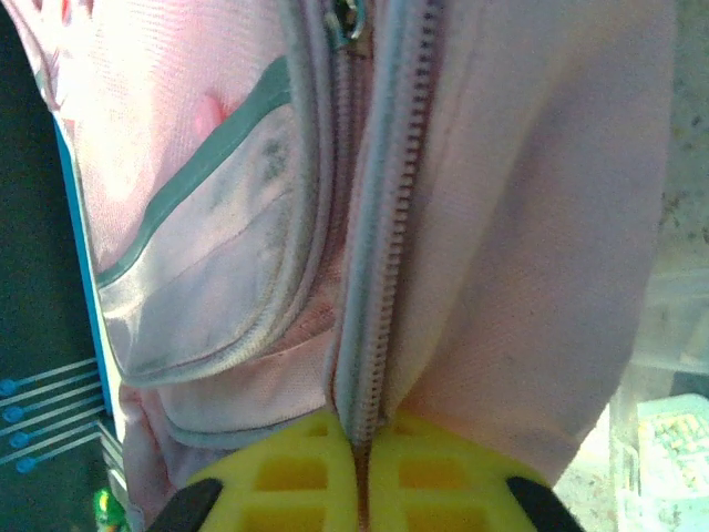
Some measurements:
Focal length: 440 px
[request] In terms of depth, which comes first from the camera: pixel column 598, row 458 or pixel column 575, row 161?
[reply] pixel column 575, row 161
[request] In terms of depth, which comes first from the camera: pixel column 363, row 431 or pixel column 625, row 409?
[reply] pixel column 363, row 431
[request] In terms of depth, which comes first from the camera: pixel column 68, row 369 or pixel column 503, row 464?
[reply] pixel column 503, row 464
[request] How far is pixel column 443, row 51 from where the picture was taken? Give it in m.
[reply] 0.062
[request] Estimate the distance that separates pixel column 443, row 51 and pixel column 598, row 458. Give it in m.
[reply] 0.139
